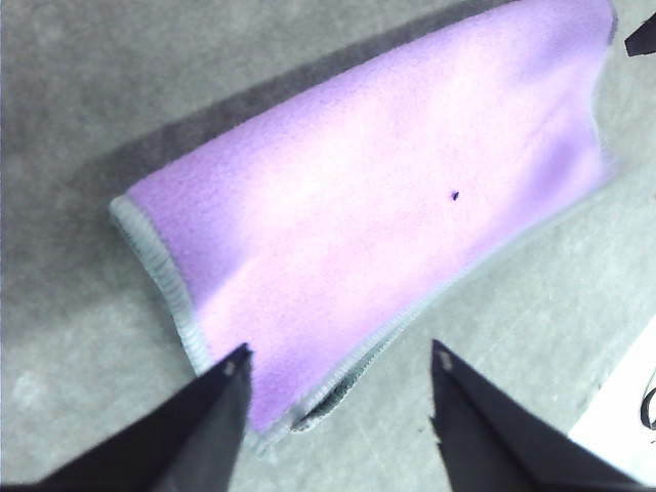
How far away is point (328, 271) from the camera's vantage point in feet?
0.574

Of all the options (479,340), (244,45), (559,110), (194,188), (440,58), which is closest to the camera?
(194,188)

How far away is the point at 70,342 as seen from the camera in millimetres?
140

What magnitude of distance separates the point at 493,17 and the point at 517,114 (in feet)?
0.164

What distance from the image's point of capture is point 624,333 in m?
0.406

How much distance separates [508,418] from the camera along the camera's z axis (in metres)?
0.089

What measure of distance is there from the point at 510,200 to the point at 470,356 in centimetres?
9.3

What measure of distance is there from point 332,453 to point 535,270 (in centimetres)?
17.0

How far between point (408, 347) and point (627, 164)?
0.233 metres

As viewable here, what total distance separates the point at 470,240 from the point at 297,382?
0.113m

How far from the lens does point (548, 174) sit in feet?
0.850

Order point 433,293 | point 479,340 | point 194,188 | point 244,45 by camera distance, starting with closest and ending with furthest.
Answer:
point 194,188
point 244,45
point 433,293
point 479,340

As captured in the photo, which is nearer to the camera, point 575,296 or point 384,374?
point 384,374

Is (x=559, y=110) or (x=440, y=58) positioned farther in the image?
(x=559, y=110)

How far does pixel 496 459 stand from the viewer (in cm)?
8.1

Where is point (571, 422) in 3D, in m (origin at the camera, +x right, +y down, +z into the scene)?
(0.184, 0.142, 0.374)

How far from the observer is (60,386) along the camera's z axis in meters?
0.141

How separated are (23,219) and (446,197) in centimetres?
16.1

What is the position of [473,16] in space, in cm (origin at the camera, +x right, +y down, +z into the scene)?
(6.1, -10.5, 21.5)

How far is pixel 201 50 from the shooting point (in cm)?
14.5

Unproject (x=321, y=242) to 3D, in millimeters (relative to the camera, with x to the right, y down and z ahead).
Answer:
(-7, -1, 169)

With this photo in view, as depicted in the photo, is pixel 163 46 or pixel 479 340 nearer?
pixel 163 46

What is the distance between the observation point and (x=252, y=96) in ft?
0.518
